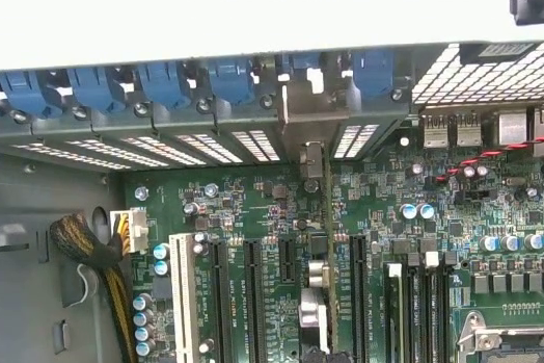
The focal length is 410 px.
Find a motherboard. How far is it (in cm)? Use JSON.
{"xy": [474, 289], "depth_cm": 23.6}
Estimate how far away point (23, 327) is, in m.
0.166
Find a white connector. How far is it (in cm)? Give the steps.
Location: (138, 229)
Opposite edges: (129, 210), (129, 251)
Size in the image = 251 − 210 = 41 px
Physical size ≈ 2.2 cm
Distance = focal length × physical size ÷ size in the image = 410 × 2.2 ÷ 41 = 22.0 cm
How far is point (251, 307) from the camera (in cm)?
24.4
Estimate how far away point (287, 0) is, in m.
0.088
